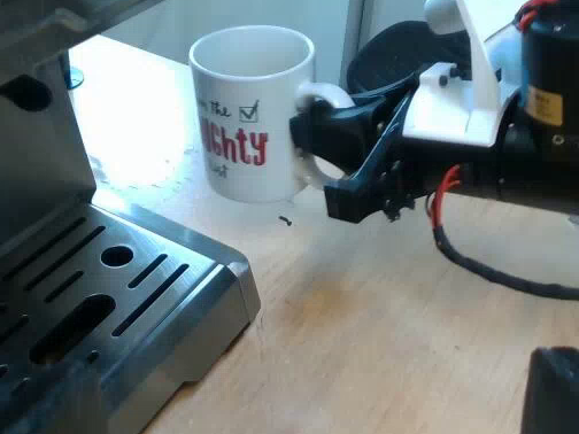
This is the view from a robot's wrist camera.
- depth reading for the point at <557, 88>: 30.7 cm
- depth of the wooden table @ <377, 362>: 43.9 cm
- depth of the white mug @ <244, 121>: 43.4 cm
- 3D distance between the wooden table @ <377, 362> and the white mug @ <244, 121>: 17.3 cm
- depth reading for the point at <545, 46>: 30.2 cm
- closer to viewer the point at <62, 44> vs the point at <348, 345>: the point at <62, 44>
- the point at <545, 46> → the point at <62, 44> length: 19.5 cm
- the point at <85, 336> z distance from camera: 37.0 cm
